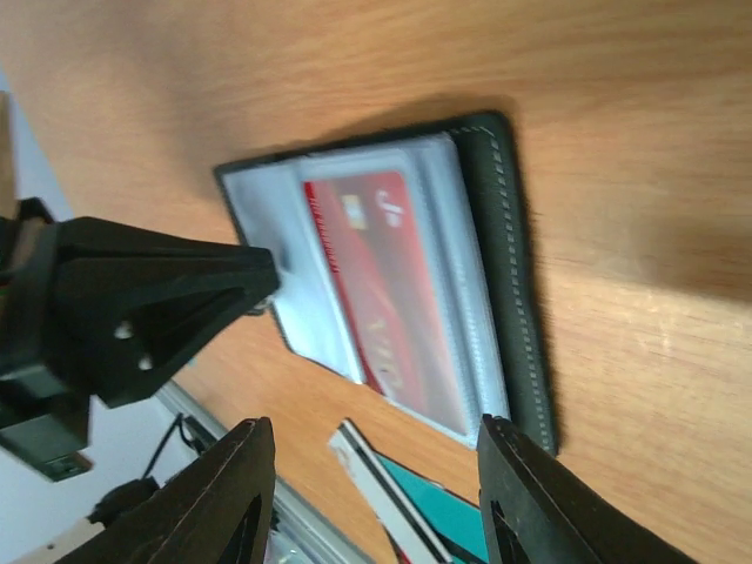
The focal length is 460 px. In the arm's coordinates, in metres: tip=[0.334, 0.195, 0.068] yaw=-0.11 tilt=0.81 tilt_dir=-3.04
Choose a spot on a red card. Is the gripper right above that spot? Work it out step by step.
Red card: pixel (364, 217)
Going straight down, the gripper lands at: (511, 330)
Gap right in the image ≈ -0.049 m
Gap up in the image ≈ 0.019 m
Image right, in the arm's axes = (cos(yaw), sin(yaw)) = (cos(-0.11), sin(-0.11)) = (0.994, -0.110)
Image up, in the arm's axes = (-sin(yaw), cos(yaw)) = (0.110, 0.994)
Move = gap right * image right + gap up * image up = -0.049 * (0.994, -0.110) + 0.019 * (0.110, 0.994) = (-0.047, 0.024) m
Goal = tip + move = (0.334, 0.195) + (-0.047, 0.024) = (0.287, 0.219) m
Distance to move = sqrt((-0.047)^2 + 0.024^2) = 0.053 m
Lined up (within 0.02 m)? 0.053 >= 0.02, so no
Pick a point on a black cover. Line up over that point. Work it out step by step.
Black cover: pixel (482, 135)
Going straight down, the gripper lands at: (511, 330)
Gap right in the image ≈ -0.018 m
Gap up in the image ≈ 0.047 m
Image right, in the arm's axes = (cos(yaw), sin(yaw)) = (cos(-0.11), sin(-0.11)) = (0.994, -0.110)
Image up, in the arm's axes = (-sin(yaw), cos(yaw)) = (0.110, 0.994)
Move = gap right * image right + gap up * image up = -0.018 * (0.994, -0.110) + 0.047 * (0.110, 0.994) = (-0.013, 0.049) m
Goal = tip + move = (0.334, 0.195) + (-0.013, 0.049) = (0.321, 0.244) m
Distance to move = sqrt((-0.013)^2 + 0.049^2) = 0.051 m
Lined up before moving (within 0.02 m)? 0.051 >= 0.02, so no
